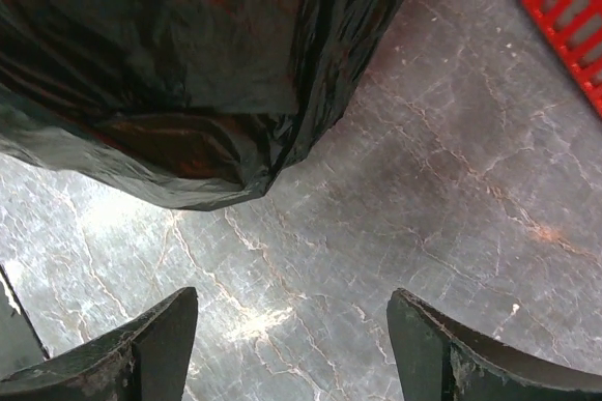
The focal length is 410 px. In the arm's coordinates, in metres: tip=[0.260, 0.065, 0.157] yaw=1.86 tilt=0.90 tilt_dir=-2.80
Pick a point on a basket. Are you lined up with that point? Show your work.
Basket: at (586, 31)
Where the gripper would land, going straight down: (306, 277)
Offset right in the image ≈ 0.170 m
Offset up in the image ≈ 0.146 m
Image right, in the arm's axes = (cos(yaw), sin(yaw)) = (cos(1.86), sin(1.86)) = (-0.285, 0.958)
Image up, in the arm's axes = (-sin(yaw), cos(yaw)) = (-0.958, -0.285)
Move = offset right · image right + offset up · image up = 0.170 · (-0.285, 0.958) + 0.146 · (-0.958, -0.285) = (-0.188, 0.121) m
Goal = tip + move = (0.260, 0.065) + (-0.188, 0.121) = (0.072, 0.186) m
Length of the move = √((-0.188)² + 0.121²) = 0.224 m
Lined up (within 0.02 m)? 0.224 ≥ 0.02, so no
